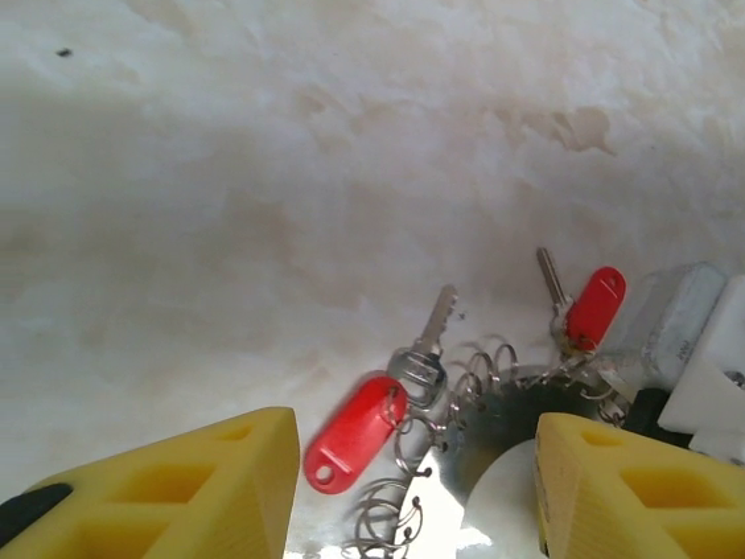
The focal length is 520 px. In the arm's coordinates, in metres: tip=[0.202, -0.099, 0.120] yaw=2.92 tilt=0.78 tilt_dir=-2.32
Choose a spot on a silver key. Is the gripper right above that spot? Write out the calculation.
Silver key: at (415, 366)
Going straight down, the gripper lands at: (282, 390)
Gap right in the image ~ 0.054 m
Gap up in the image ~ 0.008 m
Image right, in the arm's axes = (cos(yaw), sin(yaw)) = (cos(2.92), sin(2.92)) = (-0.976, 0.220)
Image up, in the arm's axes = (-sin(yaw), cos(yaw)) = (-0.220, -0.976)
Move = gap right * image right + gap up * image up = 0.054 * (-0.976, 0.220) + 0.008 * (-0.220, -0.976) = (-0.054, 0.004) m
Goal = tip + move = (0.202, -0.099) + (-0.054, 0.004) = (0.148, -0.095) m
Distance to move = sqrt((-0.054)**2 + 0.004**2) = 0.054 m
Lined up (within 0.02 m)? 0.054 >= 0.02, so no
